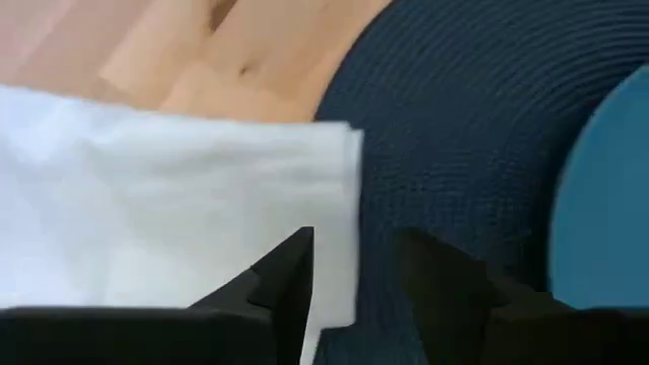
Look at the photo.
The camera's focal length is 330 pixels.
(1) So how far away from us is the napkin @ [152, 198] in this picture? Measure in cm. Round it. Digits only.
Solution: 18
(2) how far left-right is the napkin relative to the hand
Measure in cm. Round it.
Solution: left by 10
